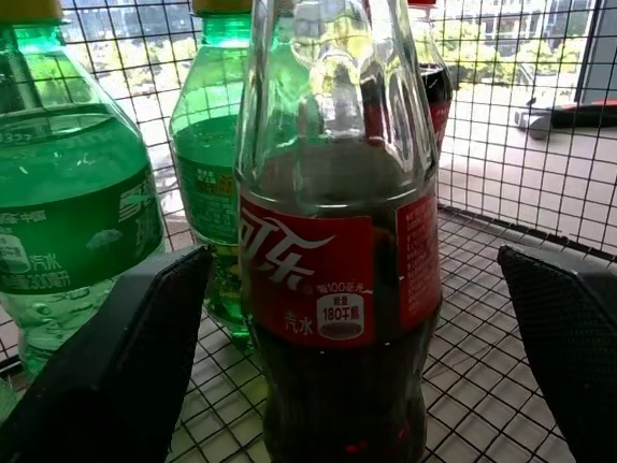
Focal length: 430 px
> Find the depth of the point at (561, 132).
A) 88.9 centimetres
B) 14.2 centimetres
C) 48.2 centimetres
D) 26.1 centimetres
C
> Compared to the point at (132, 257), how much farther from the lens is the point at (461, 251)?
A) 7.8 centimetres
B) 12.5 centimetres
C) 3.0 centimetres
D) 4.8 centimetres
B
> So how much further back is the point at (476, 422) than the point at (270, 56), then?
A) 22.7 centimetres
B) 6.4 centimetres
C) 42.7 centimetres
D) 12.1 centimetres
B
